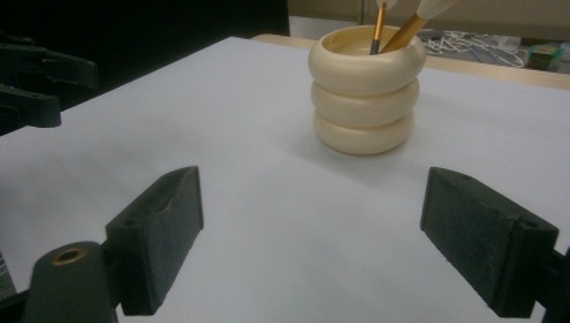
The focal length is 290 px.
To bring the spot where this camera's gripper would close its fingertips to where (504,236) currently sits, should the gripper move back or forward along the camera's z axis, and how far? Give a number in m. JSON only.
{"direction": "back", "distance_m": 0.046}

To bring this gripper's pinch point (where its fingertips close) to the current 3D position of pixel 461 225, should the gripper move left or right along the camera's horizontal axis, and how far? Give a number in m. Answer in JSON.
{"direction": "right", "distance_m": 0.040}

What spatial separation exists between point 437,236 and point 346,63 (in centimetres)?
17.9

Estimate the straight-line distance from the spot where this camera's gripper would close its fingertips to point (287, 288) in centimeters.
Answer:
11.8

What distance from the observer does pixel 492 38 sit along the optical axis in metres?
2.028

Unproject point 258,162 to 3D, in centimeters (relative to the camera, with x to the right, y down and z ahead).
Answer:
(-2.7, 0.1, 30.7)

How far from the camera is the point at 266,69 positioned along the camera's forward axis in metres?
0.486

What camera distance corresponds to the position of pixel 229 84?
462 mm

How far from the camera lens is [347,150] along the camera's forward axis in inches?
11.32

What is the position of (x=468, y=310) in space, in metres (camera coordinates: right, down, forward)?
(0.110, 0.089, 0.174)

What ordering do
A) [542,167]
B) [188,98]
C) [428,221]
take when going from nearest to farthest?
[428,221]
[542,167]
[188,98]

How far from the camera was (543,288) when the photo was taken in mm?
63

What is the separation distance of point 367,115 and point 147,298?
228 mm

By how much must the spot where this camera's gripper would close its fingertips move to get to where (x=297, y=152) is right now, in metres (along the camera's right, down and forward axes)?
(0.005, -0.016, 0.198)

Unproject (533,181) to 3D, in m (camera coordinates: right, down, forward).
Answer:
(0.207, 0.016, 0.242)

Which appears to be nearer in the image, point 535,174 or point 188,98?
point 535,174

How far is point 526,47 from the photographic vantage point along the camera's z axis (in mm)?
1897

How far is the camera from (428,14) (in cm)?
21.2

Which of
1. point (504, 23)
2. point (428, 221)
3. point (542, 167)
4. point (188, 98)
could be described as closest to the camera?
point (428, 221)

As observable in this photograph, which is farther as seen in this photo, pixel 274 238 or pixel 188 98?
pixel 188 98

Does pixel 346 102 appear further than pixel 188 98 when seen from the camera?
No

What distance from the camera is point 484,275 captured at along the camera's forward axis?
7.2 centimetres

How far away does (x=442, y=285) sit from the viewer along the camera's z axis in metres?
0.187

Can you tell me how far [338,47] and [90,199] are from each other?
11.72 inches

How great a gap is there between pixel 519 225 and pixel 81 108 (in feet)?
1.820

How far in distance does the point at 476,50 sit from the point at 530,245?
245.2 centimetres

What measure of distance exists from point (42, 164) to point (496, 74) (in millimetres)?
626
